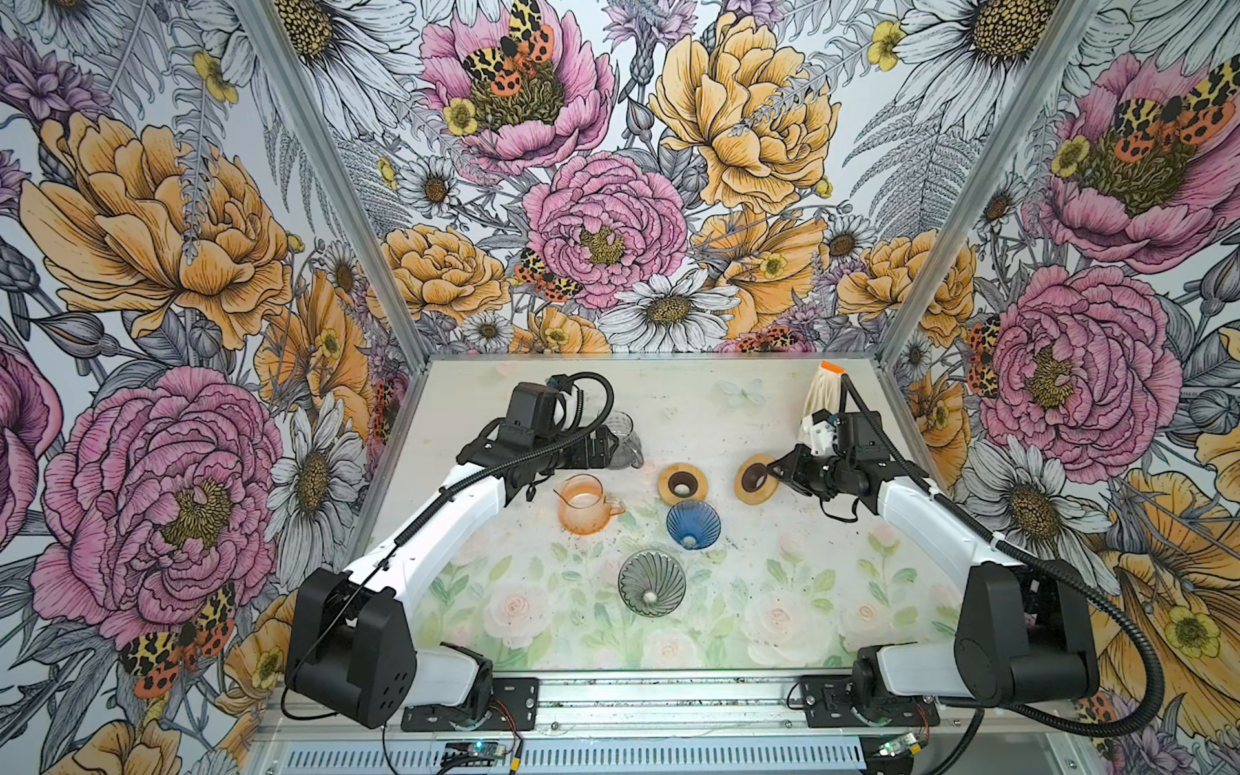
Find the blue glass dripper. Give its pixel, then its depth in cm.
(688, 521), 90.9 cm
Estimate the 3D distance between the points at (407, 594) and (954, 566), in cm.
54.2
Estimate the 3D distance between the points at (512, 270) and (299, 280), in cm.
40.0
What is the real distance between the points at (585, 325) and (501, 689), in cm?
78.0
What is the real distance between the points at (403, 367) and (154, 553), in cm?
69.2
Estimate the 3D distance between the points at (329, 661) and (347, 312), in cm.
74.2
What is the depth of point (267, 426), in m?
0.755
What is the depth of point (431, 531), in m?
0.492
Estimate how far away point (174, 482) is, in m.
0.605
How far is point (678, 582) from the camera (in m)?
0.808
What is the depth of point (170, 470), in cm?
60.0
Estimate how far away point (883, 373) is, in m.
1.253
